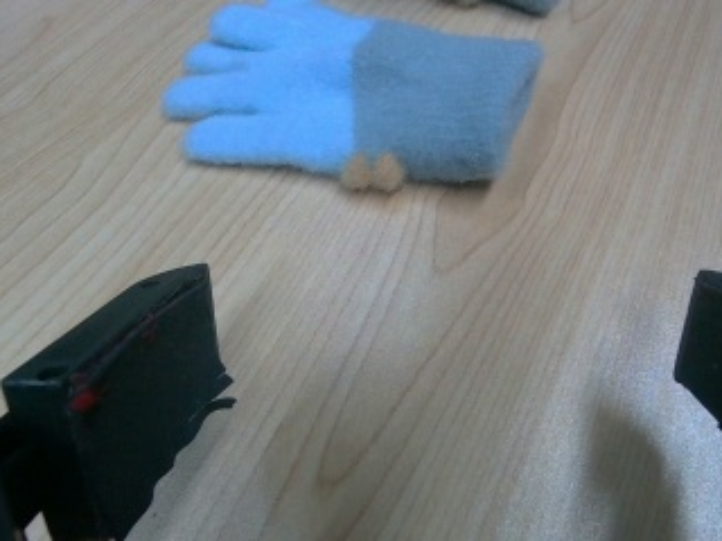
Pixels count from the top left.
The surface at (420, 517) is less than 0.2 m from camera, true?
Yes
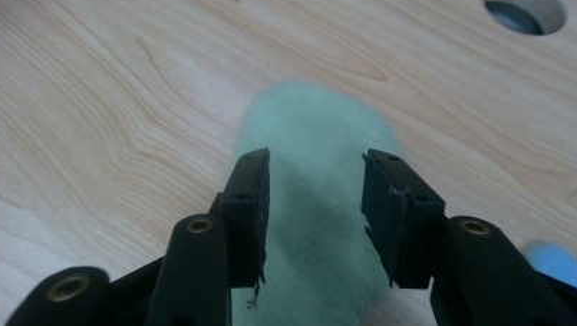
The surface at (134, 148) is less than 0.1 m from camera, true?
No
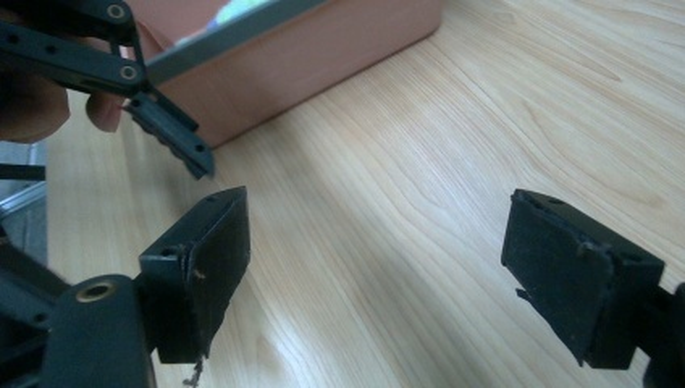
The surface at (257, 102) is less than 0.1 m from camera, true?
No
